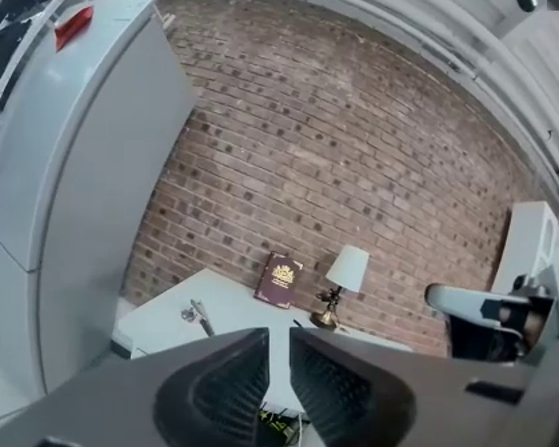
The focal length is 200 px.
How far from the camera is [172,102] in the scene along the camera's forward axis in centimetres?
69.2

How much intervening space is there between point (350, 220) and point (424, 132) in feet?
2.348

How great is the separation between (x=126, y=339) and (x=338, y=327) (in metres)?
1.143

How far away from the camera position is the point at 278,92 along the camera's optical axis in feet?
3.073

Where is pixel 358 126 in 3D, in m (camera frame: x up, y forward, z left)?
(0.508, 0.953, -0.412)

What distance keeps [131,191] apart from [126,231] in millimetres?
194

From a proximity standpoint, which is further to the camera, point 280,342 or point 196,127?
point 196,127

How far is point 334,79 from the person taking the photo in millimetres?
947

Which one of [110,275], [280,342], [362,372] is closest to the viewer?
[362,372]

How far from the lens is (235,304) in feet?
2.297

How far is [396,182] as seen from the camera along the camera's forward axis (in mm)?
963

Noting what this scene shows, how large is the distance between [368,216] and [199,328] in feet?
2.874

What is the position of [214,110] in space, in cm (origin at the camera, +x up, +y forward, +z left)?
(58.6, 92.5, 33.4)

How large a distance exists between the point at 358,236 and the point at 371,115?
0.656 metres

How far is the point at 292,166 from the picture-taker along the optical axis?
0.943 metres

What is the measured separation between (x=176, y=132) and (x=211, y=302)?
0.761 metres

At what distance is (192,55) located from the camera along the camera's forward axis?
914 mm

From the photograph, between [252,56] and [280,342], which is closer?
[280,342]

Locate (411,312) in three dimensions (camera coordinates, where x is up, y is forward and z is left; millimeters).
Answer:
(-506, 972, -752)

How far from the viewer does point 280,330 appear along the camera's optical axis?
653 mm

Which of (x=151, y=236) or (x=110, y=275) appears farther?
(x=151, y=236)

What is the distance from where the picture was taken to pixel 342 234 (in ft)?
3.132

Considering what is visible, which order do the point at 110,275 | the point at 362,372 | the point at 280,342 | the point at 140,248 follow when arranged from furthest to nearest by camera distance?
the point at 140,248, the point at 110,275, the point at 280,342, the point at 362,372
